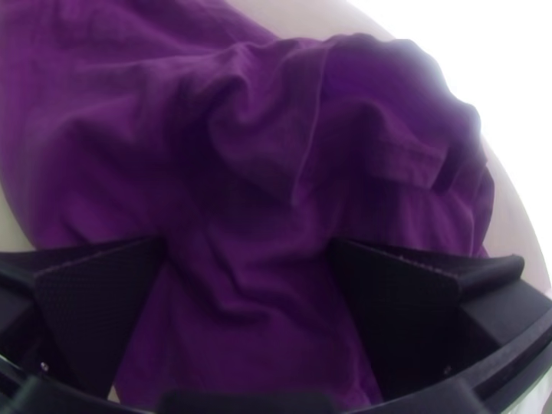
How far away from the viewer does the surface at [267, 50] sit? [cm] 8.5
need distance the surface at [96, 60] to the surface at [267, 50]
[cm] 8.6
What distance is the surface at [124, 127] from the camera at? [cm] 7.6
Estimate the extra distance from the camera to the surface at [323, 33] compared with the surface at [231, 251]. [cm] 7.6
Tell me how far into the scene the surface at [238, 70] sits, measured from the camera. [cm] 7.7
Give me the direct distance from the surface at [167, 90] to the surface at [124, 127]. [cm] 2.0
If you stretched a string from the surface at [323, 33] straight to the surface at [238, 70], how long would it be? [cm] 12.6
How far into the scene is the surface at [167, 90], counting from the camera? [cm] 7.6
